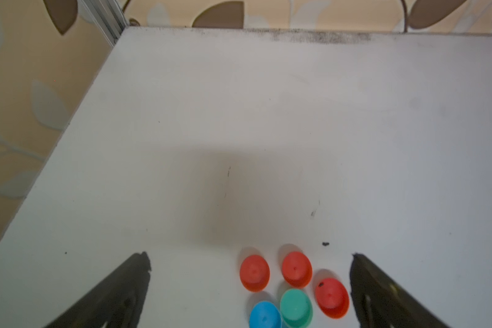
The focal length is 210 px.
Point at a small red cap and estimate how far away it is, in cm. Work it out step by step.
Location: (297, 269)
Edges: (286, 281), (308, 258)
Span in the image = √((308 - 286)² + (281 - 258)²) = 32 px
Actual span ≈ 2.7 cm
Depth = focal length · actual span / span in the image = 210 · 2.7 / 32 = 17.7 cm
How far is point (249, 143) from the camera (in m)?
0.246
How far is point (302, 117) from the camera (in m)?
0.260
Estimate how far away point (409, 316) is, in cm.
6.1
